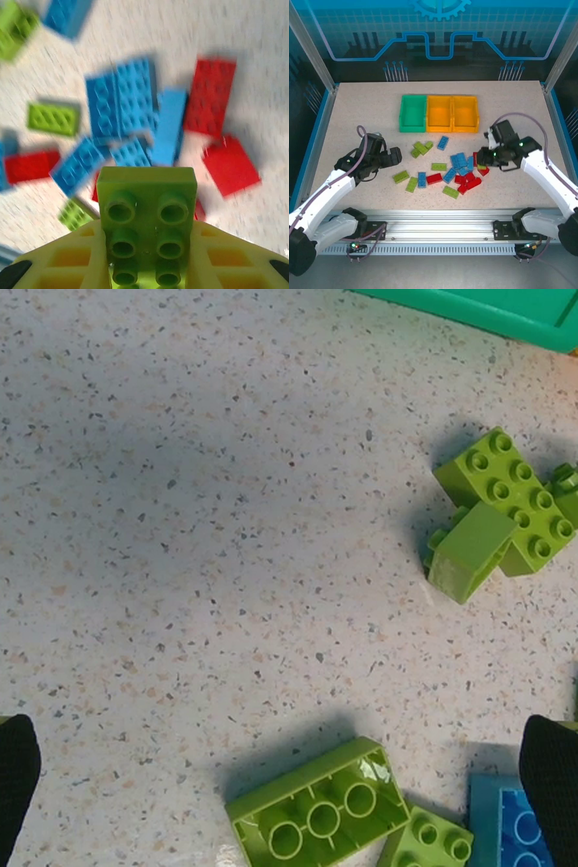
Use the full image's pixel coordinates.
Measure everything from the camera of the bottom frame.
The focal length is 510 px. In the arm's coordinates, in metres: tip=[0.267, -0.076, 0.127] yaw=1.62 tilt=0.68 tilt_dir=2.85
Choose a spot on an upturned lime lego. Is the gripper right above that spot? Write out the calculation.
Upturned lime lego: at (318, 811)
Going straight down, the gripper lands at: (204, 688)
Offset right in the image ≈ 0.045 m
Offset up in the image ≈ -0.046 m
Image right, in the arm's axes = (cos(yaw), sin(yaw)) = (cos(1.62), sin(1.62)) = (-0.049, 0.999)
Image up, in the arm's axes = (-sin(yaw), cos(yaw)) = (-0.999, -0.049)
Move = offset right × image right + offset up × image up = 0.045 × (-0.049, 0.999) + (-0.046) × (-0.999, -0.049) = (0.044, 0.047) m
Target = tip + move = (0.267, -0.076) + (0.044, 0.047) = (0.311, -0.029) m
Distance to move = √(0.044² + 0.047²) = 0.064 m
Lined up (within 0.02 m)? 0.064 ≥ 0.02, so no
